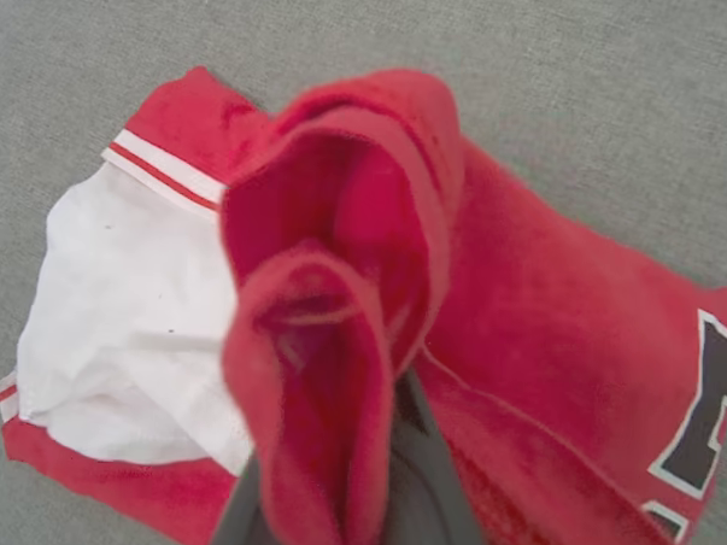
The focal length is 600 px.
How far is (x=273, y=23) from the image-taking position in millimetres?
278

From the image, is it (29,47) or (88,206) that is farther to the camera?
(29,47)

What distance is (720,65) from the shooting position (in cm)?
23.0

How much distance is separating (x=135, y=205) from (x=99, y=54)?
120 mm

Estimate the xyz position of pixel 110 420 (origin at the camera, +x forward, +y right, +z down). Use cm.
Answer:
(21.8, -9.2, 5.4)

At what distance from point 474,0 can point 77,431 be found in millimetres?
240

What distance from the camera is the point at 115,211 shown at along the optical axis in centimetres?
23.4

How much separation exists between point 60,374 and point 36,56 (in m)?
0.192

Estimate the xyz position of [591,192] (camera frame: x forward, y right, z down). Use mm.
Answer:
(225, 85, -30)

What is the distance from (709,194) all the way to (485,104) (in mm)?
89

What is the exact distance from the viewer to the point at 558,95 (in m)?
0.238

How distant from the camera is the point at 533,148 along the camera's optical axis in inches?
9.22

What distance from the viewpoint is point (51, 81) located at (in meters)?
0.305

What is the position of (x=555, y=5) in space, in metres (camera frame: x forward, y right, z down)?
(0.251, 0.082, -0.114)

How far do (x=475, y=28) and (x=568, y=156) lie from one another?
0.072 m

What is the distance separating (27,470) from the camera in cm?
26.3

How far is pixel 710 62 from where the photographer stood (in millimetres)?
231

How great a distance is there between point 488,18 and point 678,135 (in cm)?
9.1

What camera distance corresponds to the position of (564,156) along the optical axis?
23.1 cm
